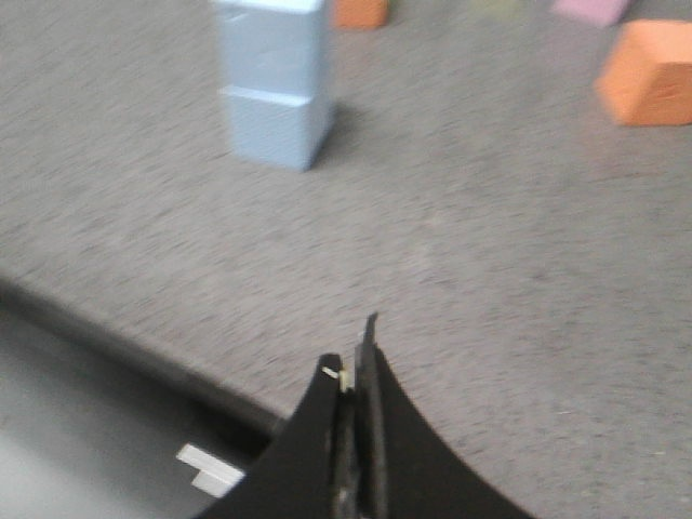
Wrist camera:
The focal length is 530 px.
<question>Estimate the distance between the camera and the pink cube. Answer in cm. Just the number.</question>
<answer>54.9</answer>
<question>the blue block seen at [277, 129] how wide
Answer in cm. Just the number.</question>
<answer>7.5</answer>
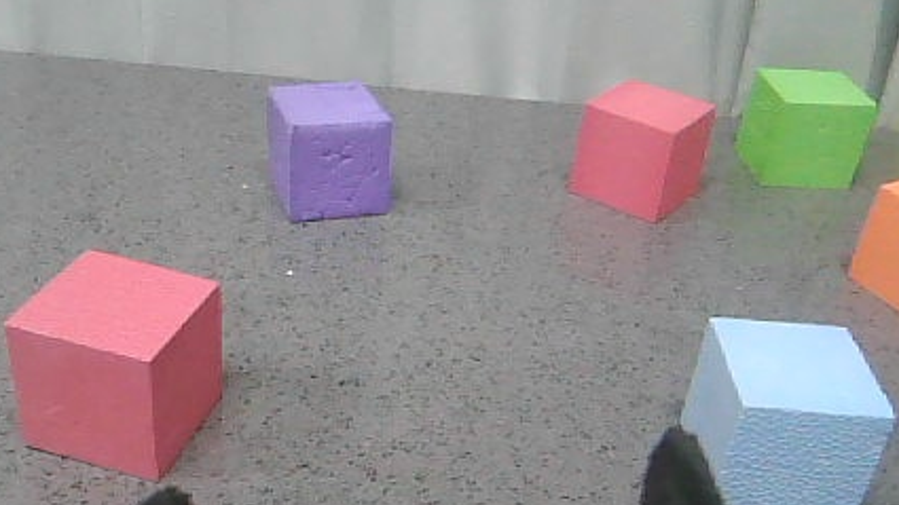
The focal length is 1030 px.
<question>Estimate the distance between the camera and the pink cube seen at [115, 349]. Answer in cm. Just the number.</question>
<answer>38.5</answer>
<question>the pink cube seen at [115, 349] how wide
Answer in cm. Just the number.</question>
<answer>9.2</answer>
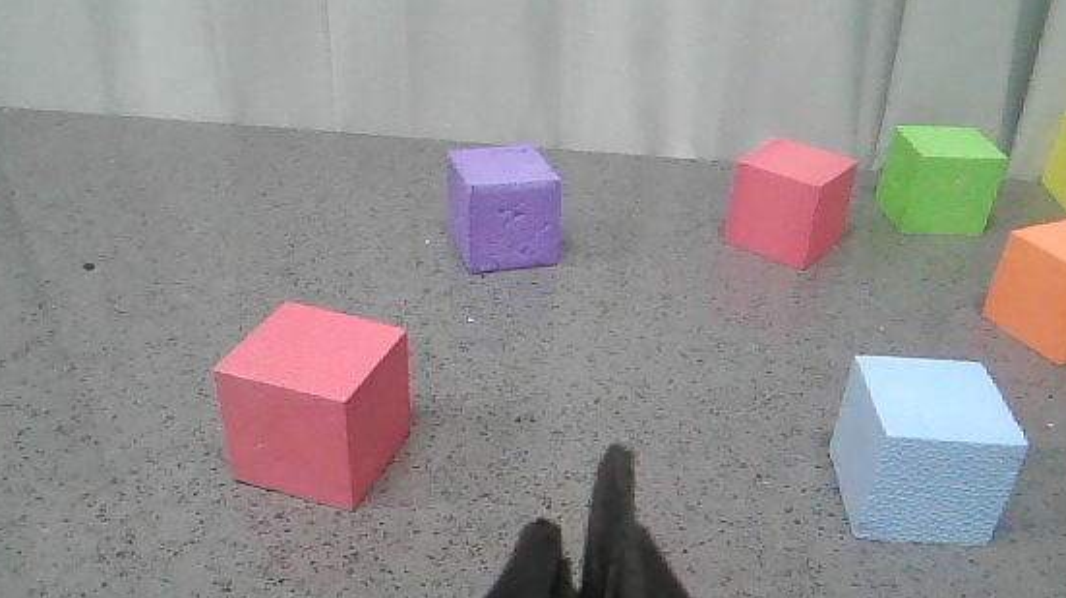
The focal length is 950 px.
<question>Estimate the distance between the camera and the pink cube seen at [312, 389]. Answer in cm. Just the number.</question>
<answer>38.9</answer>
